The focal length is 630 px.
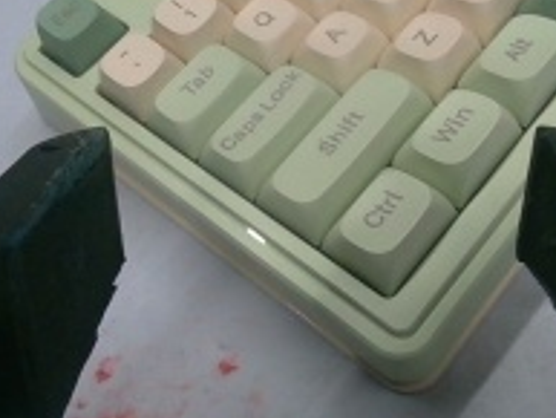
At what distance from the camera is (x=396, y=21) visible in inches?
5.73

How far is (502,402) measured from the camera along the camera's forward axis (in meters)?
0.126

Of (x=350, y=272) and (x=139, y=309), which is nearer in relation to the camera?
(x=350, y=272)

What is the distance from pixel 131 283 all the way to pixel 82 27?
2.67 inches

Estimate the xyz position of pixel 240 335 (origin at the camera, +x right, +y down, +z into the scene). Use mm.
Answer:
(-9, 30, 148)

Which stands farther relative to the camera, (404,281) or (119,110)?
(119,110)

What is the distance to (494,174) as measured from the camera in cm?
12.8

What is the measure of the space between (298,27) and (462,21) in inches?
1.52

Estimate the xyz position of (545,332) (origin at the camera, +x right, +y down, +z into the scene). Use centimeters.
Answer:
(5.6, 2.6, 12.9)

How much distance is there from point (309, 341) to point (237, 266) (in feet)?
0.085

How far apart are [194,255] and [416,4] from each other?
0.272 feet

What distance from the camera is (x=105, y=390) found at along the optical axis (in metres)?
0.151

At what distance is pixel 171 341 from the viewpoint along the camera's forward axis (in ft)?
0.501

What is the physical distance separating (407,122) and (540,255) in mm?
44

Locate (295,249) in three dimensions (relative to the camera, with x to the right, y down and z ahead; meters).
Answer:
(0.004, 0.008, 0.129)

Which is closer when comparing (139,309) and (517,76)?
(517,76)

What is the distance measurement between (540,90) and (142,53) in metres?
0.093

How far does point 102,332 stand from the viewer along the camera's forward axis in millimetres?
160

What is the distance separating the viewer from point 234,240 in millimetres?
136

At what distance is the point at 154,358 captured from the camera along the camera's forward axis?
152mm

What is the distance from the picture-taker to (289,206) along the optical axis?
12.8 centimetres
